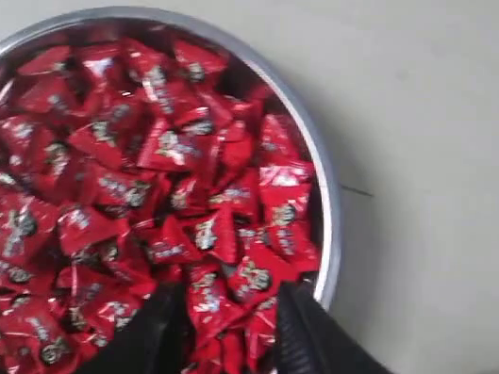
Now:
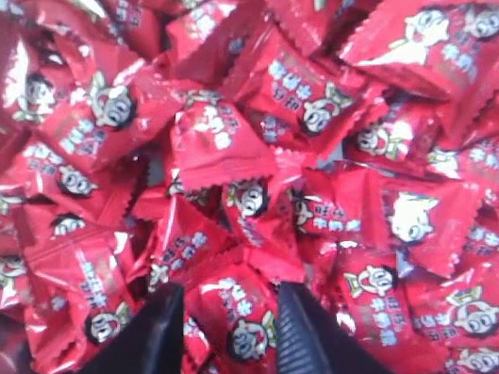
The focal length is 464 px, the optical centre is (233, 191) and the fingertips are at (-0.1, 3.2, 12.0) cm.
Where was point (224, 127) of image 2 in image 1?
[84, 217]
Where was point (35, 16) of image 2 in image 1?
out of view
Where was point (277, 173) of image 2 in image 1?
[119, 233]
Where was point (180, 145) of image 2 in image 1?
[63, 233]
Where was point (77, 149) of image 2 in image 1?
[12, 252]
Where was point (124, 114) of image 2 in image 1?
[31, 226]
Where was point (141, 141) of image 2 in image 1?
[44, 238]
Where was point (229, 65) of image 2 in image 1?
[79, 187]
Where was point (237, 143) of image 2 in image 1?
[92, 223]
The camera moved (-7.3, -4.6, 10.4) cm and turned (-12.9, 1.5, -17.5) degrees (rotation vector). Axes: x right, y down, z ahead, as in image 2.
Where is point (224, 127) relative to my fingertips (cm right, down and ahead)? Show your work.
In image 1: (84, 217)
Lens distortion: small
With the camera's turn undone = (84, 217) rotated by (12.9, -1.5, 17.5) degrees = (82, 63)
Disparity in x = 82 - 224 = -142 px
Pixels from centre = 82 - 233 = -151 px
Depth = (focal length * move right - pixels from centre * move ahead) / disparity = (464 * (-7.3) - (-151) * 10.4) / (-142) = (-3387.2 - (-1570.4)) / (-142) = -1816.8 / (-142) = 12.8 cm
Right of the camera = (x - centre x) * depth / focal length = (224 - 233) * 12.8 / 464 = -0.2 cm
Down from the camera = (y - centre y) * depth / focal length = (127 - 191) * 12.8 / 464 = -1.8 cm
From the fingertips = (right, down, depth) - fingertips = (-0.2, -1.8, 12.8) - (-0.1, 3.2, 12.0) = (-0.1, -5.0, 0.8) cm
Between the fingers? no
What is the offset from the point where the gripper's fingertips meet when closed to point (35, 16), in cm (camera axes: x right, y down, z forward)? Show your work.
In image 1: out of view, so can't triangulate
Estimated depth: about 13.1 cm
Right of the camera = (x - centre x) * depth / focal length = (35 - 233) * 13.1 / 464 = -5.6 cm
Down from the camera = (y - centre y) * depth / focal length = (16 - 191) * 13.1 / 464 = -4.9 cm
From the fingertips = (right, down, depth) - fingertips = (-5.6, -4.9, 13.1) - (-0.1, 3.2, 12.0) = (-5.5, -8.1, 1.1) cm
Between the fingers? no
